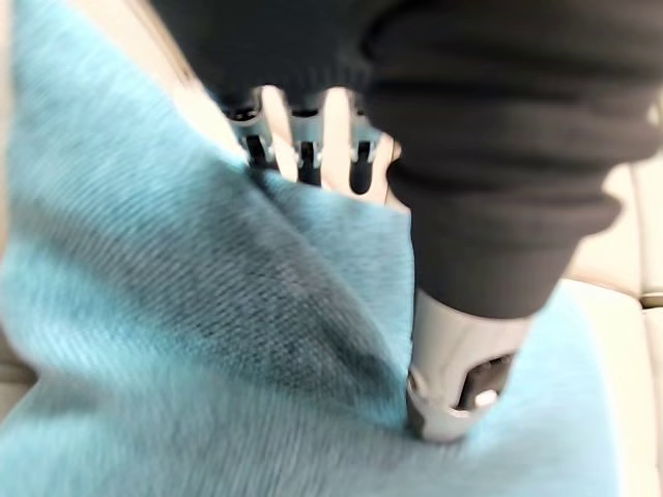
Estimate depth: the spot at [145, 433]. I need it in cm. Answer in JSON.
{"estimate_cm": 10.1}
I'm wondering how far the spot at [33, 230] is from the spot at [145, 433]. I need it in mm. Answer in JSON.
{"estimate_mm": 83}
